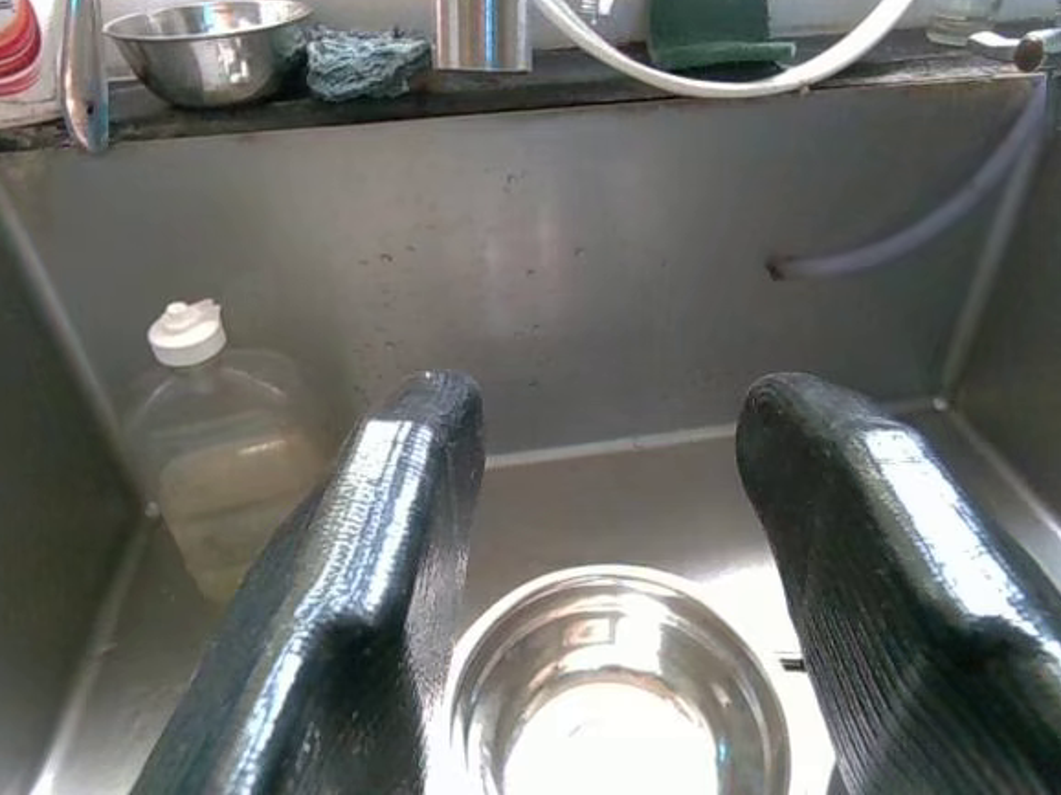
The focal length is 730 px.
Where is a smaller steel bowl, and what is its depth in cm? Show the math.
Position in the image: (230, 52)
Edge pixels: (128, 63), (304, 45)
Span in the image = √((304 − 128)² + (63 − 45)²) = 177 px
Physical span ≈ 7.2 cm
Depth = focal length × physical span / span in the image = 730 × 7.2 / 177 = 29.7 cm
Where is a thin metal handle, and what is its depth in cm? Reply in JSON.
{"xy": [83, 50], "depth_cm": 30.0}
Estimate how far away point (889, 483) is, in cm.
6.6
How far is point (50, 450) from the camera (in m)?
0.336
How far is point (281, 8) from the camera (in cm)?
34.3
